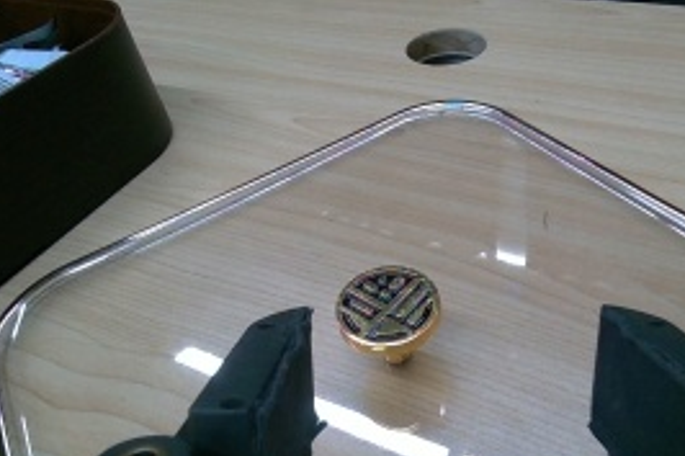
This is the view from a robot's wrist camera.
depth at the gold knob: 17.4 cm
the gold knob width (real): 3.1 cm
